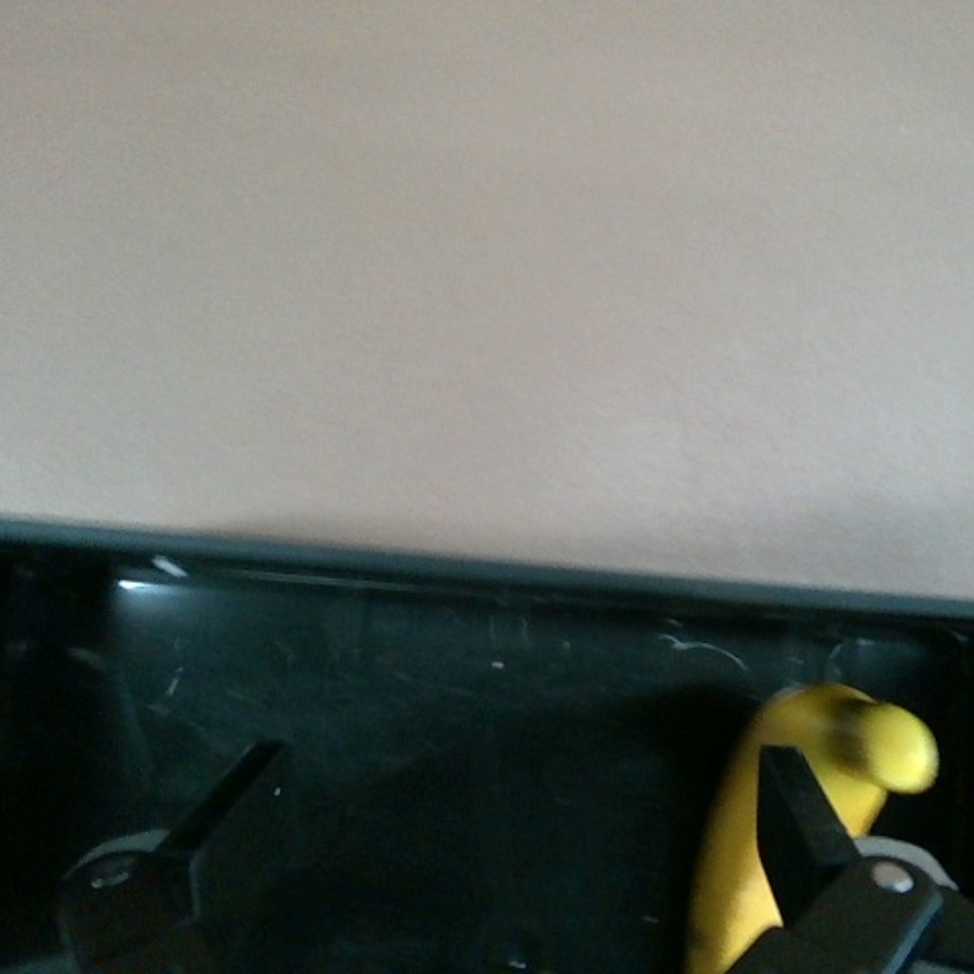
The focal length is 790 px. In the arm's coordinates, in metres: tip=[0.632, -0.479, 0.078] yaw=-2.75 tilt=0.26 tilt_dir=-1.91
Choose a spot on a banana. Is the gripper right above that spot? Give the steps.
Banana: pixel (869, 749)
Spot straight below the gripper: (500, 725)
Gap right in the picture ≈ 0.074 m
Gap up in the picture ≈ 0.006 m, after correcting for the viewing angle (in raw pixels, the point is below the landing spot)
Picture right, in the arm's axes = (cos(yaw), sin(yaw)) = (cos(-2.75), sin(-2.75)) = (-0.924, -0.382)
Picture up, in the arm's axes = (-sin(yaw), cos(yaw)) = (0.382, -0.924)
Move = gap right × picture right + gap up × picture up = 0.074 × (-0.924, -0.382) + 0.006 × (0.382, -0.924) = (-0.066, -0.034) m
Goal = tip + move = (0.632, -0.479) + (-0.066, -0.034) = (0.566, -0.513) m
Distance to move = √((-0.066)² + (-0.034)²) = 0.074 m
Lined up (within 0.02 m)? 0.074 ≥ 0.02, so no
